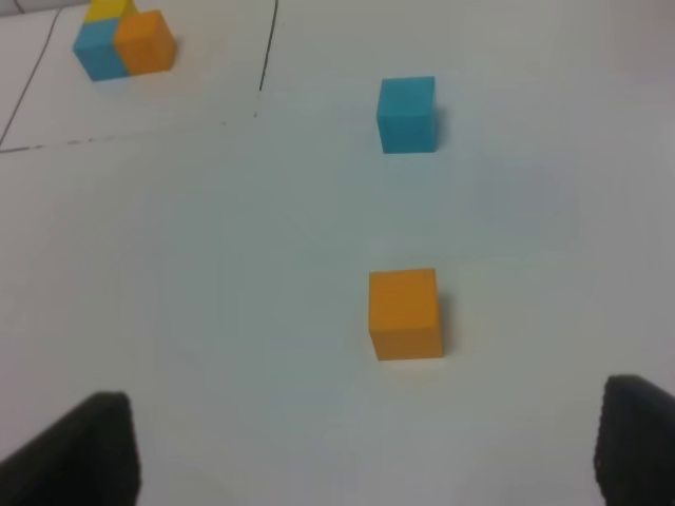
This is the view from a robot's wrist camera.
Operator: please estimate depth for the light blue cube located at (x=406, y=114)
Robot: Around 45.5 cm.
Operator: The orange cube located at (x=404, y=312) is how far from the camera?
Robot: Around 36.2 cm.
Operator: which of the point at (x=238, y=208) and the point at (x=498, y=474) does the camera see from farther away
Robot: The point at (x=238, y=208).
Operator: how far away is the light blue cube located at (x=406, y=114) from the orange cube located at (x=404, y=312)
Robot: Around 16.3 cm.
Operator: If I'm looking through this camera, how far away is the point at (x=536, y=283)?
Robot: Around 39.7 cm.
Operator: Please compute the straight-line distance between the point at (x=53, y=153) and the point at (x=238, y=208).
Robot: Around 19.9 cm.
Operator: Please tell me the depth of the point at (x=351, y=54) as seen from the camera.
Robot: Around 57.4 cm.
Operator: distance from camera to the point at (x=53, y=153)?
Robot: Around 56.4 cm.
